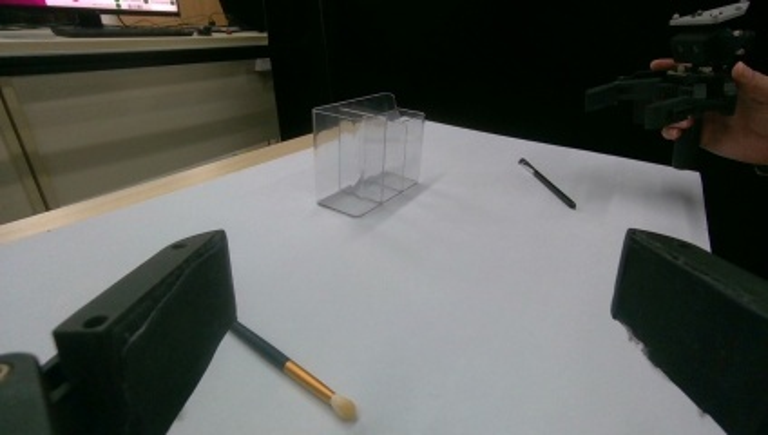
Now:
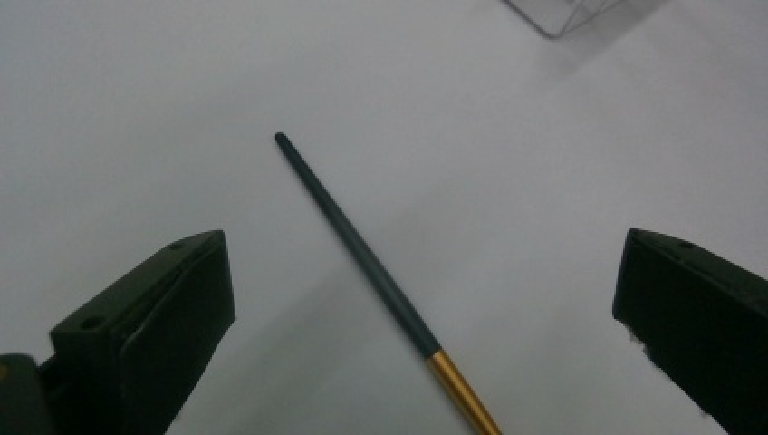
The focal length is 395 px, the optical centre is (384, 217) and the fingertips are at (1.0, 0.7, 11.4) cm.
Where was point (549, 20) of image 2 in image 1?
[354, 210]
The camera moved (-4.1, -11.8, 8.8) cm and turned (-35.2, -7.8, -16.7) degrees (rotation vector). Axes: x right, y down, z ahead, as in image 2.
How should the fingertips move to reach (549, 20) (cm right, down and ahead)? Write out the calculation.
Match in image 1: (354, 210)
Lens distortion: small
Corrected for the turn = (354, 210) rotated by (35.2, 7.8, 16.7) degrees = (455, -71)
Shift in x = 455 - 549 = -94 px
Pixels from centre = 455 - 384 = 71 px
Depth = (focal length · move right - pixels from centre · move ahead) / shift = (395 · (-4.1) - 71 · 8.8) / (-94) = (-1619.5 - 624.8) / (-94) = -2244.3 / (-94) = 23.9 cm
Right of the camera ≈ 10.1 cm
Down from the camera ≈ -12.1 cm
Offset = (right, down, depth) - fingertips = (10.1, -12.1, 23.9) - (1.0, 0.7, 11.4) = (9.1, -12.8, 12.5) cm
Between the fingers? no
